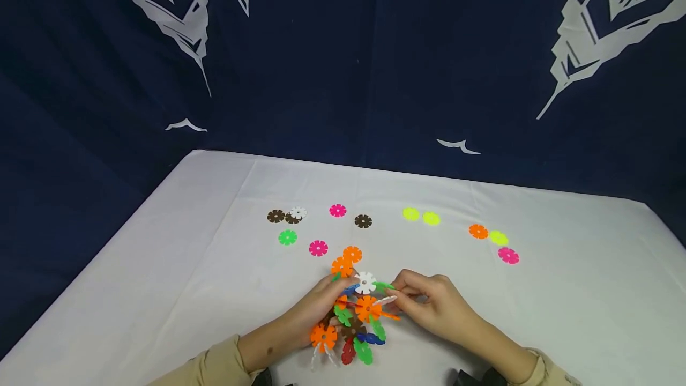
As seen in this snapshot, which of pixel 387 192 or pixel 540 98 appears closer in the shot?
pixel 540 98

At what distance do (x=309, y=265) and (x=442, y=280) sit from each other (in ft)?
0.683

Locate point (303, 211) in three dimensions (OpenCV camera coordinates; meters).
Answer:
(-0.062, 0.039, 0.490)

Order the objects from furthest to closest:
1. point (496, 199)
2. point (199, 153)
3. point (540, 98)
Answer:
point (199, 153), point (496, 199), point (540, 98)

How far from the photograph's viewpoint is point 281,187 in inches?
21.05

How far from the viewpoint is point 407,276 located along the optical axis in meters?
0.308

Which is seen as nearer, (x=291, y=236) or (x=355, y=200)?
(x=291, y=236)

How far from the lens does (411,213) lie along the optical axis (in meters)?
0.499

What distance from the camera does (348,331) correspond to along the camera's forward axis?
31.0 centimetres

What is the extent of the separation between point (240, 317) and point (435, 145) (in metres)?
0.460

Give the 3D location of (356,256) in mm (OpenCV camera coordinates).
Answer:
(34, 118, 432)

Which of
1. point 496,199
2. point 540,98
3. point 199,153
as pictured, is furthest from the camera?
point 199,153

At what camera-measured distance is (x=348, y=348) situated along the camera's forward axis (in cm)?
29.4

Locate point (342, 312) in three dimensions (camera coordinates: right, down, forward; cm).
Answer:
(0.8, 16.7, 32.1)

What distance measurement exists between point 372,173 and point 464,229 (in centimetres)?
22.2

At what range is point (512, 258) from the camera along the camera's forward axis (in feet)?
1.425

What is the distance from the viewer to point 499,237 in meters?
0.462

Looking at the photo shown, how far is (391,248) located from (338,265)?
5.17 inches

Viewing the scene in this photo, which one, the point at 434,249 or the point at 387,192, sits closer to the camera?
the point at 434,249

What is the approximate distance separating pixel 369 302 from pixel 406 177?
0.333 m

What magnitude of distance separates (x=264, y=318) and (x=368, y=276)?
0.535 feet

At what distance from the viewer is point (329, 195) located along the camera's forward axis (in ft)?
1.716

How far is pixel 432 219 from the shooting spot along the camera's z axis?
491 mm
